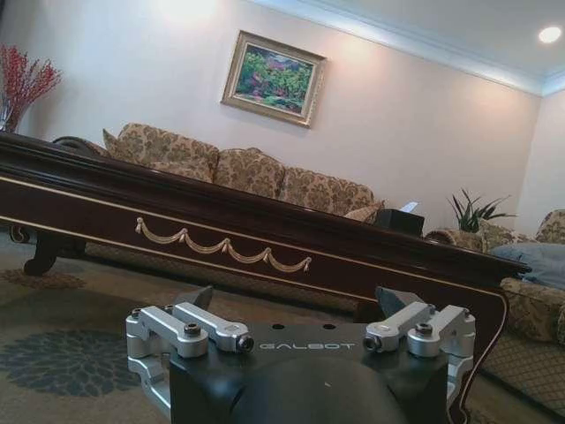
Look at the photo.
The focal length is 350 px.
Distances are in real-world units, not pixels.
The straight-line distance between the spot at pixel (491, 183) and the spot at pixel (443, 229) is 6.0ft.
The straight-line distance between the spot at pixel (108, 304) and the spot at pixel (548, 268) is 6.2ft.
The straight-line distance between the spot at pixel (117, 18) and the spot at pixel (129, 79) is 1.7ft.
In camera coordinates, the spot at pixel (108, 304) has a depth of 4.5ft.
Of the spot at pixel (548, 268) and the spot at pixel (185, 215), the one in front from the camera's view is the spot at pixel (185, 215).
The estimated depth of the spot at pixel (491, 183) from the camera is 11.3ft.
